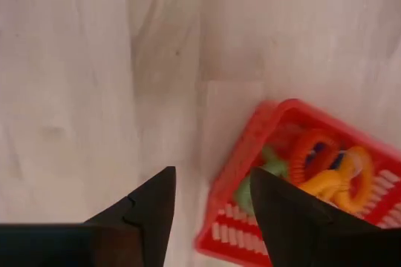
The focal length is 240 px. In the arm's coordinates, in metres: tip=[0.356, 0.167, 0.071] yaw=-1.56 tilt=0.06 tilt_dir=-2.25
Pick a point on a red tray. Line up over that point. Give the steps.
Red tray: at (316, 184)
Going straight down, the gripper lands at: (204, 119)
Gap right in the picture ≈ 0.071 m
Gap up in the picture ≈ -0.032 m
Picture right, in the arm's axes = (cos(yaw), sin(yaw)) = (cos(-1.56), sin(-1.56)) = (0.011, -1.000)
Picture up, in the arm's axes = (-sin(yaw), cos(yaw)) = (1.000, 0.011)
Move = gap right × picture right + gap up × picture up = 0.071 × (0.011, -1.000) + (-0.032) × (1.000, 0.011) = (-0.031, -0.071) m
Goal = tip + move = (0.356, 0.167) + (-0.031, -0.071) = (0.325, 0.096) m
Length of the move = √((-0.031)² + (-0.071)²) = 0.077 m
Lined up already (within 0.02 m)? 0.077 ≥ 0.02, so no
